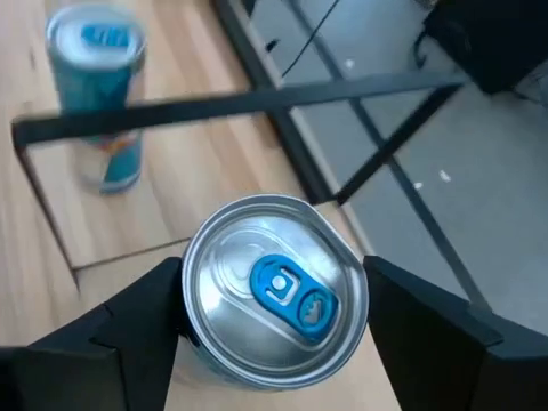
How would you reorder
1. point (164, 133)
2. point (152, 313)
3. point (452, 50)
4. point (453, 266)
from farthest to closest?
point (452, 50) > point (453, 266) > point (164, 133) > point (152, 313)

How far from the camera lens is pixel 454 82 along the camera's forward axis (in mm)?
195

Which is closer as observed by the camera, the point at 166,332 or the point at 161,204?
the point at 166,332

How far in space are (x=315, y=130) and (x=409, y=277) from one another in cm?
156.5

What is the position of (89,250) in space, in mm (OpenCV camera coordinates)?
(-139, 34, 269)

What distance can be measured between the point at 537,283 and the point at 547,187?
586 mm

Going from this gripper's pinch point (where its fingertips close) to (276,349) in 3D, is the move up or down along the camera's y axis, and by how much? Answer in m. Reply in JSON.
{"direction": "down", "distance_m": 0.019}

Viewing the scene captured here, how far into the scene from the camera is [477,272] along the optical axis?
1.533 metres

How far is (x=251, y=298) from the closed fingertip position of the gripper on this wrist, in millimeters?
13

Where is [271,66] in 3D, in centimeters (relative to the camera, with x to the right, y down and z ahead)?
(-0.4, -15.2, 40.8)

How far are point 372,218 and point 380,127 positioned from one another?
50.5 centimetres

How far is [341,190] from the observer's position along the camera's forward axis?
0.978 ft

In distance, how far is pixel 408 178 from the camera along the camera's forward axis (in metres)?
1.655

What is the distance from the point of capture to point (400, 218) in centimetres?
153.5

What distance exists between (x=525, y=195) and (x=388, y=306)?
2.111 m

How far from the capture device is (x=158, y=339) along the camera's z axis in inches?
2.98

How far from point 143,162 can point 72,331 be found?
27.6cm

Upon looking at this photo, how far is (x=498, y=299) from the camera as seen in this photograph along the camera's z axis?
1.502m

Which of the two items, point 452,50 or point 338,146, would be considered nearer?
point 338,146

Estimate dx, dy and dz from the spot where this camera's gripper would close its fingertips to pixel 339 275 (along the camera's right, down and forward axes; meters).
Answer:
(0.018, 0.001, 0.000)

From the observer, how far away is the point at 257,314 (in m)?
0.099

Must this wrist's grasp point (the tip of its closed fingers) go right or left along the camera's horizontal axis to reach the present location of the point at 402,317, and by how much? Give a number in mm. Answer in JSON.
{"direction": "right", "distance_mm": 27}

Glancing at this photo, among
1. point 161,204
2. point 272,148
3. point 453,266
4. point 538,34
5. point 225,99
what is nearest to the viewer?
point 225,99

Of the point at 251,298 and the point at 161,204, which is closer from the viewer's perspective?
the point at 251,298

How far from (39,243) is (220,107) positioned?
0.675ft

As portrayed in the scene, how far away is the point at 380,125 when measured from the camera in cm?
176.4

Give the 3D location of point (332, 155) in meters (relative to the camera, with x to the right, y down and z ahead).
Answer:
(0.241, -0.207, 1.578)
